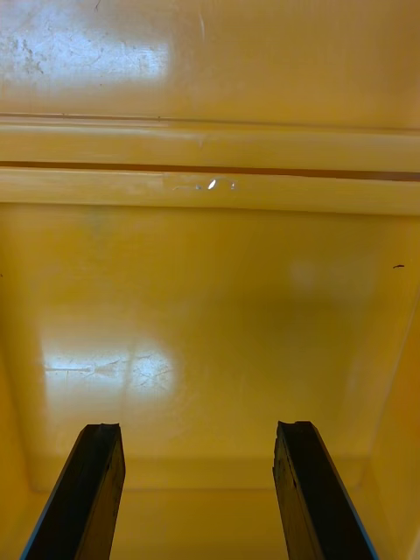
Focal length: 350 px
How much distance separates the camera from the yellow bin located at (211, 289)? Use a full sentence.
Seen from the camera, the yellow bin located at (211, 289) lies at a depth of 23.7cm.

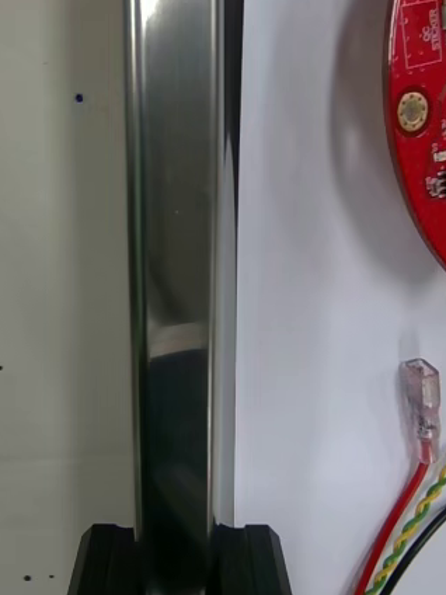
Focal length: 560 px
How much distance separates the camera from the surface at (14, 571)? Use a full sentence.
Seen from the camera, the surface at (14, 571) lies at a depth of 14.3cm.

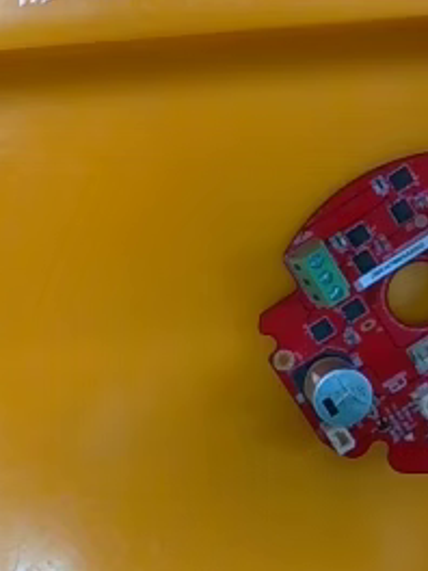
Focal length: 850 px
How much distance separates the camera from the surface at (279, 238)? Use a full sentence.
Seen from the camera, the surface at (279, 238) lies at a depth of 24.4cm.

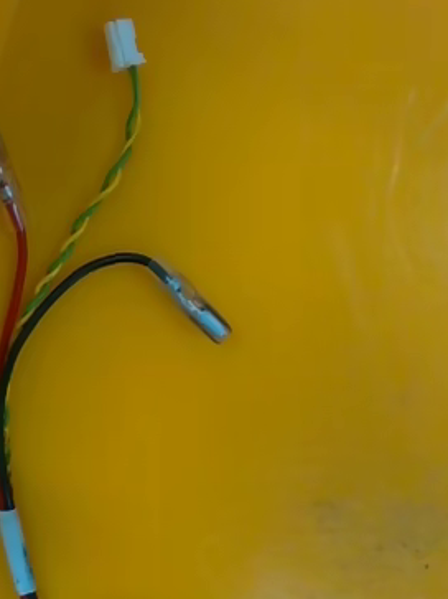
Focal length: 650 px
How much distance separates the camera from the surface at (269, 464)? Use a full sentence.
Seen from the camera, the surface at (269, 464) lies at a depth of 14.9cm.

